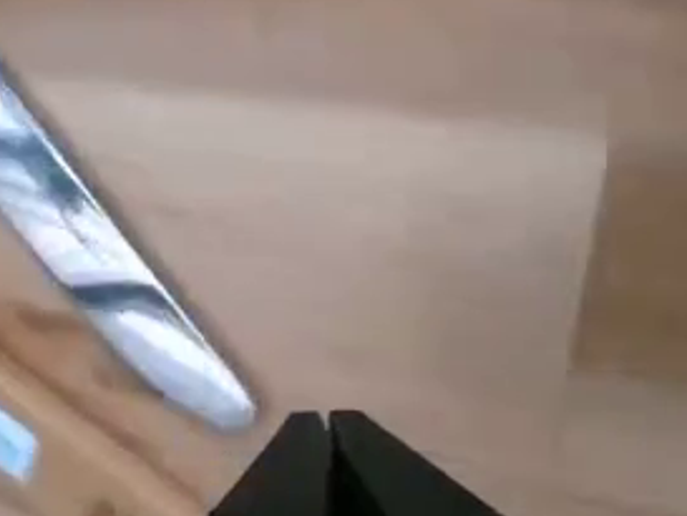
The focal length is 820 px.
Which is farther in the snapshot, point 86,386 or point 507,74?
point 86,386

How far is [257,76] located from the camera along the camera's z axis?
13.1 centimetres

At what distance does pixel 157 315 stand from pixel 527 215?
6.9 cm

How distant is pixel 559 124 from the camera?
11.4cm

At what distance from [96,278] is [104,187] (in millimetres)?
18

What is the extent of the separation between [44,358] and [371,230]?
0.078 m

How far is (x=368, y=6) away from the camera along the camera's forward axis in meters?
0.122

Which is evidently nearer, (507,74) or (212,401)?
(507,74)

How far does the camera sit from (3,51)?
0.151 meters

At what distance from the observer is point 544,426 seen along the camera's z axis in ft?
0.404

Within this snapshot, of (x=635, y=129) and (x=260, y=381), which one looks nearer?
(x=635, y=129)

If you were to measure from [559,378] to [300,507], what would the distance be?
59 millimetres

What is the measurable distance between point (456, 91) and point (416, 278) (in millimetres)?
28

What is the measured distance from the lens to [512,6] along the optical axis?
0.114 metres

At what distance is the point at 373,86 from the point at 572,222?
3.5 centimetres

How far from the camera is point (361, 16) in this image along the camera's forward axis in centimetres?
12.2

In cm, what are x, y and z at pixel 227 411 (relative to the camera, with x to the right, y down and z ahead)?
(-2.1, 2.8, 14.6)

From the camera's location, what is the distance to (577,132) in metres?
0.114

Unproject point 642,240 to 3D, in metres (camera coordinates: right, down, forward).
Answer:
(0.039, -0.002, 0.113)

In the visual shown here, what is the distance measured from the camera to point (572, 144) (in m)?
0.114

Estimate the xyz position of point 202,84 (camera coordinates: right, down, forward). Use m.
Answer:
(-0.024, -0.029, 0.135)
